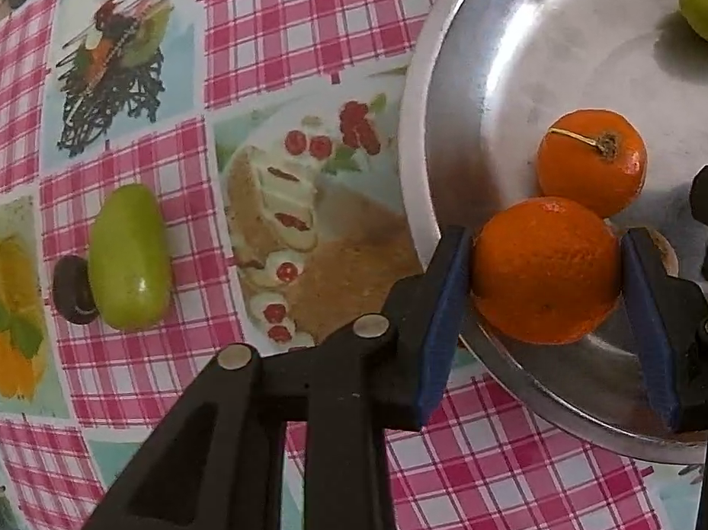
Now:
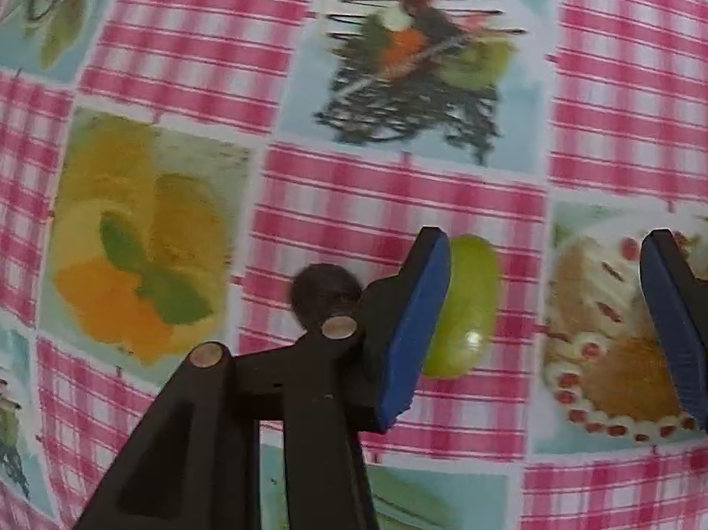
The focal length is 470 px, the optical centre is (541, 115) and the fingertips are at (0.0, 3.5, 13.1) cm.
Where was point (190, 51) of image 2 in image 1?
out of view
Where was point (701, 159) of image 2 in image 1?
[371, 12]
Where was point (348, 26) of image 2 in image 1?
[68, 64]
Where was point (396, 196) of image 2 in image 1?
[107, 180]
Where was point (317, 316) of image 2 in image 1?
[70, 307]
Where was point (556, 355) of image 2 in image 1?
[254, 287]
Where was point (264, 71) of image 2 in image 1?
[30, 131]
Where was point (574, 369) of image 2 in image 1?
[276, 298]
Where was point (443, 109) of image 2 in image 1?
[127, 90]
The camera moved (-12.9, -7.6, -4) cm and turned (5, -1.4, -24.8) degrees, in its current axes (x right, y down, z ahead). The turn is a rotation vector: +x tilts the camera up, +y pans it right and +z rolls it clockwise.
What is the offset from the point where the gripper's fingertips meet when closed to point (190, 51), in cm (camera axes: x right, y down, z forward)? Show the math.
Match in image 1: out of view, so can't triangulate
Estimated depth ≈ 17.8 cm
Right of the camera ≈ -16.8 cm
Down from the camera ≈ -3.1 cm
From the fingertips = (right, down, depth) - fingertips = (-16.8, -3.1, 17.8) - (0.0, 3.5, 13.1) = (-16.8, -6.6, 4.7) cm
Is that point where the fingertips would close? no
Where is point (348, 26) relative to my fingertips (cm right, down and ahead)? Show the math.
Match in image 1: (68, 64)
Lens distortion: too large to triangulate
Estimated depth ≈ 20.5 cm
Right of the camera ≈ -9.0 cm
Down from the camera ≈ -4.2 cm
From the fingertips = (right, down, depth) - fingertips = (-9.0, -4.2, 20.5) - (0.0, 3.5, 13.1) = (-9.0, -7.7, 7.4) cm
Is that point where the fingertips would close? no
